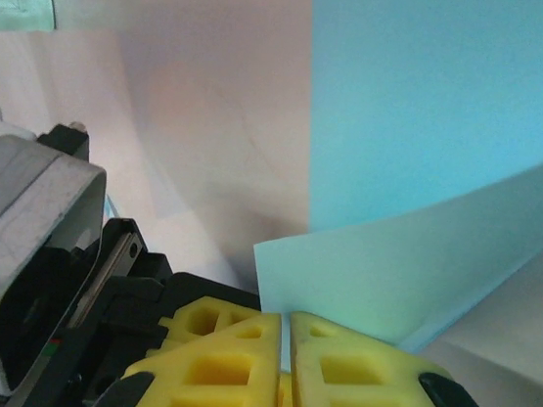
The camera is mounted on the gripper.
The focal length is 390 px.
Operator: Depth difference? the spot at (x=224, y=45) vs. the spot at (x=86, y=400). (Unit: centimetres)
Robot: Approx. 3.0 centimetres.
Operator: Let me check the distance from the spot at (x=180, y=51) to the spot at (x=224, y=45). (Unit: centimetres)
Robot: Approx. 4.4 centimetres.
Operator: how far between the spot at (x=58, y=257) and the spot at (x=511, y=346)
(Unit: centimetres)
Robot: Approx. 10.0 centimetres.
Operator: Is the spot at (x=180, y=51) less than 26 centimetres from the camera? (yes/no)
Robot: Yes.
Operator: Give me the depth of the spot at (x=58, y=257). (Unit: centimetres)
Robot: Approx. 8.9 centimetres.
